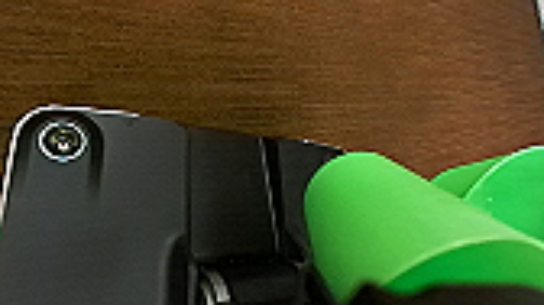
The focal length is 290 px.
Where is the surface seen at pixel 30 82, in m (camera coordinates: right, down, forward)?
(-0.525, -0.153, 0.640)

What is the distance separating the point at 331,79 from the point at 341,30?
227 millimetres

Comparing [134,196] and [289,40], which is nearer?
[134,196]

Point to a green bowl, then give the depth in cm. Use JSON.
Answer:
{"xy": [390, 231], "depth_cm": 15.1}

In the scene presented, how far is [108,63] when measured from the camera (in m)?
0.729

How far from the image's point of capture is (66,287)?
0.381m

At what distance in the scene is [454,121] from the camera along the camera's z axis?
1521 mm

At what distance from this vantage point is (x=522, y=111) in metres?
1.684

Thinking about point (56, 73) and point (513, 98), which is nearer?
point (56, 73)

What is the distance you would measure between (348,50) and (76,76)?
942 millimetres

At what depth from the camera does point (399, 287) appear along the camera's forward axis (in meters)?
0.150

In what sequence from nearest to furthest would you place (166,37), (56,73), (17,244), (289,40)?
(17,244), (56,73), (166,37), (289,40)

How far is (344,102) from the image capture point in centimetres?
114.0

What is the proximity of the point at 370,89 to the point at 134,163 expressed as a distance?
3.405 feet

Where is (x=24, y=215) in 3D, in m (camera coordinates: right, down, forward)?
(-0.313, 0.079, 0.371)

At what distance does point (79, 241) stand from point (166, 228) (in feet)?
0.363

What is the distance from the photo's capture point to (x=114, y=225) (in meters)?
0.414

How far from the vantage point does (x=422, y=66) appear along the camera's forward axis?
146.2 cm
